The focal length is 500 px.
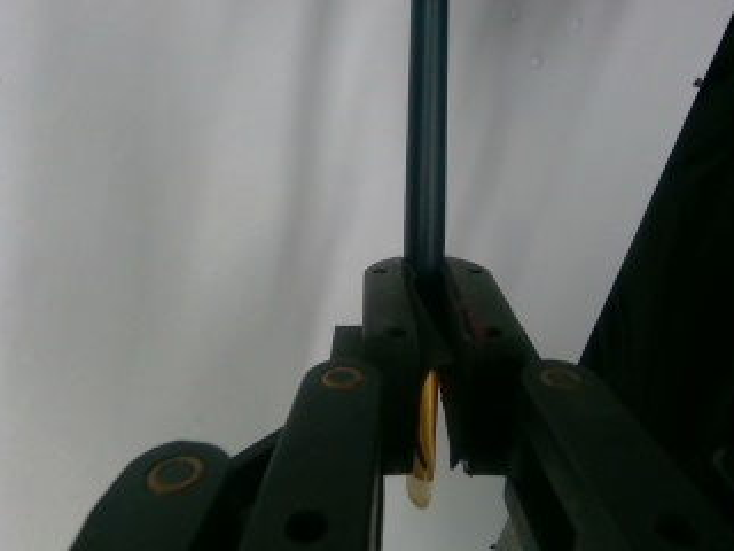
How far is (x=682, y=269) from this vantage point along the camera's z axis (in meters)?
0.258

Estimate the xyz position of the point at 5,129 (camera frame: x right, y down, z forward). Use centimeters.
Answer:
(-10.4, -4.2, 14.4)

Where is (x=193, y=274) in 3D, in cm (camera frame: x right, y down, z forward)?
(-5.7, 0.0, 16.4)

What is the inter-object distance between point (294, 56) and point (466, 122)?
0.056 meters

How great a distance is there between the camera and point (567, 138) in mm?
161

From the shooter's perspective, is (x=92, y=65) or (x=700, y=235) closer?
(x=92, y=65)

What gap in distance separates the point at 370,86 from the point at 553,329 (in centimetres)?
10.9

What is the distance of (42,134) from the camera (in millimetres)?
145

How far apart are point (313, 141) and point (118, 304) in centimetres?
8.4

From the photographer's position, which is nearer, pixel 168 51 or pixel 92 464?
pixel 168 51

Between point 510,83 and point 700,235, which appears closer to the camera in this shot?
point 510,83

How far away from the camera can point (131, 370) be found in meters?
0.174

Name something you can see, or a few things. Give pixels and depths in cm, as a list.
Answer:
- thin dark rod [427,127]: 8.4 cm

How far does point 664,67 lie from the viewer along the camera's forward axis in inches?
6.16

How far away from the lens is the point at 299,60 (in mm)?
145

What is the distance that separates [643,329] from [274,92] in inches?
9.58

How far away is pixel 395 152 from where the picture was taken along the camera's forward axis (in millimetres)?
157

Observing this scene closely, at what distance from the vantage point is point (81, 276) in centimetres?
16.1
